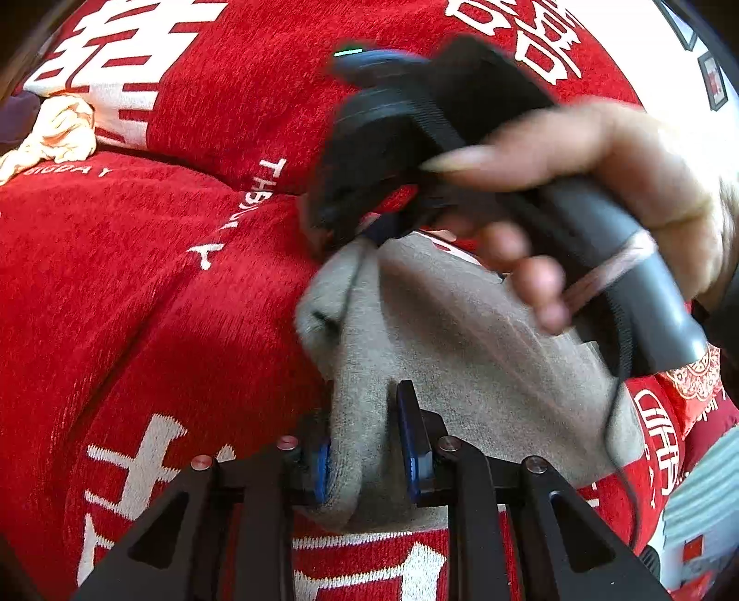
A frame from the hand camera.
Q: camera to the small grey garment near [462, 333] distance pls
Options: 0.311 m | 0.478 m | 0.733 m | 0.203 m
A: 0.203 m
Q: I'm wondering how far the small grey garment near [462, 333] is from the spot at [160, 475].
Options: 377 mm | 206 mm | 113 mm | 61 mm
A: 206 mm
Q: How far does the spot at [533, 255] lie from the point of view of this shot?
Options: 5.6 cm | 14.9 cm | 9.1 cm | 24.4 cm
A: 9.1 cm
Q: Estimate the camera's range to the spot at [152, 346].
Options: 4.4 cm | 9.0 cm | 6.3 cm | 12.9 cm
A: 12.9 cm
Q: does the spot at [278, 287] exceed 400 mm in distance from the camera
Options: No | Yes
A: No
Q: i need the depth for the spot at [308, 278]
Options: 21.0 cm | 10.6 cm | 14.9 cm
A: 21.0 cm
